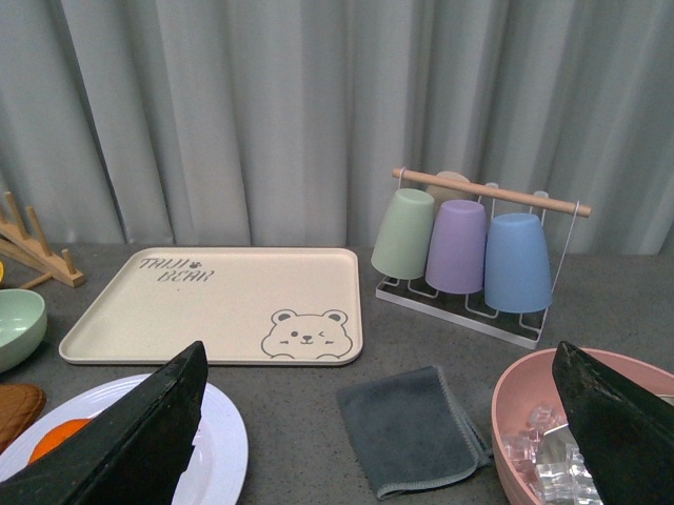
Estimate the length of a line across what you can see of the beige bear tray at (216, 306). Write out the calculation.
Real span: about 39.0 cm
Edges: (91, 305), (361, 307)
Span in pixels = sqrt((361 - 91)^2 + (307 - 305)^2) = 270 px
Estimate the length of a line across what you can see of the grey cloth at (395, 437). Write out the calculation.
Real span: about 12.3 cm
Edges: (354, 450), (466, 415)
Span in pixels = sqrt((466 - 354)^2 + (450 - 415)^2) = 117 px
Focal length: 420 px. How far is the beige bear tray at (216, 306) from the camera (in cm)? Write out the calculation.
Depth = focal length * real span / span in pixels = 420 * 39.0 / 270 = 60.7 cm
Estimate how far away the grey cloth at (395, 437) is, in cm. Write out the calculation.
Depth = focal length * real span / span in pixels = 420 * 12.3 / 117 = 44.2 cm
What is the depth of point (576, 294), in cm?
64.9
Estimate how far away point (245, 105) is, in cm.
66.2
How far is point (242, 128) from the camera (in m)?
0.684
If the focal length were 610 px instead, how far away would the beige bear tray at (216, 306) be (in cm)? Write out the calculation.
Depth = focal length * real span / span in pixels = 610 * 39.0 / 270 = 88.1 cm
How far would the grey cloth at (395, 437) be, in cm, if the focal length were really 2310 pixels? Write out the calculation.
Depth = focal length * real span / span in pixels = 2310 * 12.3 / 117 = 242.8 cm
